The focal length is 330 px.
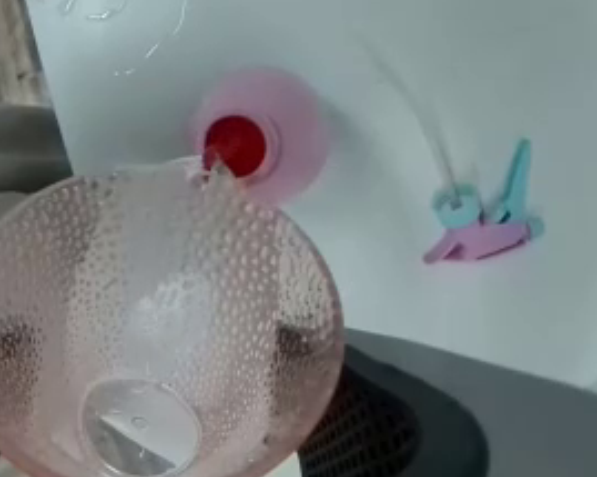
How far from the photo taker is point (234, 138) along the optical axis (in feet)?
0.352

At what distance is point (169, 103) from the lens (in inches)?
9.51

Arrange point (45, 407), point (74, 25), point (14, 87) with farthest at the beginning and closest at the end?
point (14, 87)
point (74, 25)
point (45, 407)

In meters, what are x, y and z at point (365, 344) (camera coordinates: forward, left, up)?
(0.079, -0.015, -0.023)

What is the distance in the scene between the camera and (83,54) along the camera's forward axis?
0.725 feet

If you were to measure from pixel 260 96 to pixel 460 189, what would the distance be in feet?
0.633

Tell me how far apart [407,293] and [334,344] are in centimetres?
23.9

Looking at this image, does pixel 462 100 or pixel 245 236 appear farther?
pixel 462 100

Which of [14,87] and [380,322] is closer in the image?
[380,322]

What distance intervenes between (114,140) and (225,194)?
9.05 inches

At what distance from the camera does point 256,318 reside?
0.084m

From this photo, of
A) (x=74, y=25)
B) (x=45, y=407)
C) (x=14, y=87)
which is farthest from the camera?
(x=14, y=87)

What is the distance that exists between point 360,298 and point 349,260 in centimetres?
3.5

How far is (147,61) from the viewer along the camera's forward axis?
0.750 ft

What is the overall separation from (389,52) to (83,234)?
0.246 metres

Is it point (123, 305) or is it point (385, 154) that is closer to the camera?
point (123, 305)

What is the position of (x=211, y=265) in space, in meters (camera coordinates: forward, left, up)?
(0.082, 0.020, -0.007)

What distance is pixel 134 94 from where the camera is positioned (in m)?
0.237

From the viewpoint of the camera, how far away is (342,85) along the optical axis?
9.55 inches

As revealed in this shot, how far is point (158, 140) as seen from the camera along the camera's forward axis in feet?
0.825

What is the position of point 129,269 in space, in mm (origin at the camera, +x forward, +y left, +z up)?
(73, 38, -9)

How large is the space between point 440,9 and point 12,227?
29.2 cm

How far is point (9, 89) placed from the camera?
899mm
